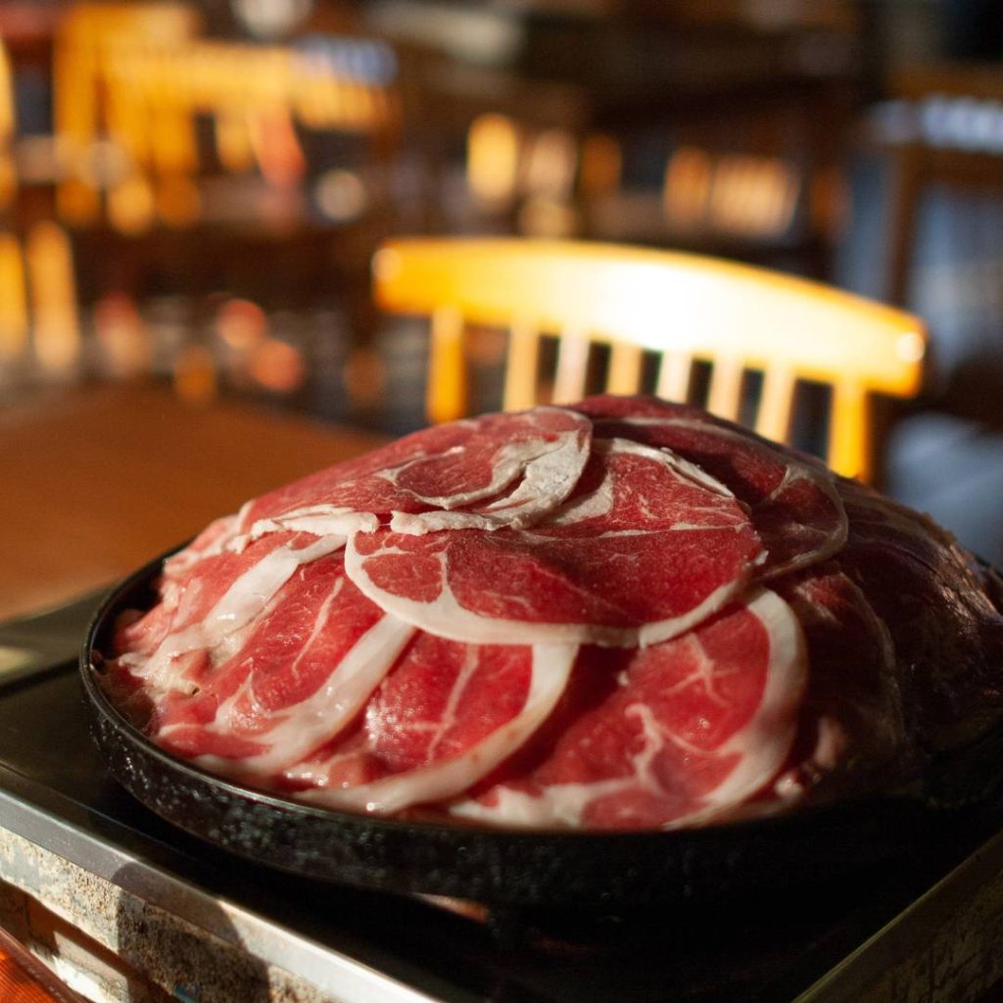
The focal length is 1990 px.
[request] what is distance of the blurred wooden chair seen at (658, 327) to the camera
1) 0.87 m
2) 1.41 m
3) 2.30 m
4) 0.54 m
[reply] 2
